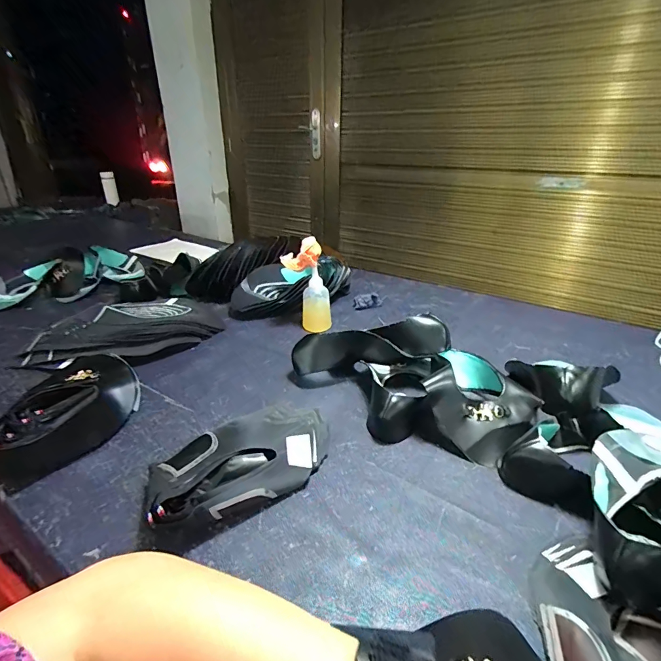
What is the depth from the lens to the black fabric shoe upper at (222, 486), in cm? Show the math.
Opposite edges: (139, 527), (328, 430)
Physical size across the view ≈ 27.6 cm
Size in pixels = sqrt((328 - 139)^2 + (527 - 430)^2) = 212 px
Focal length ≈ 390 px
Depth = focal length * physical size / size in pixels = 390 * 27.6 / 212 = 50.8 cm
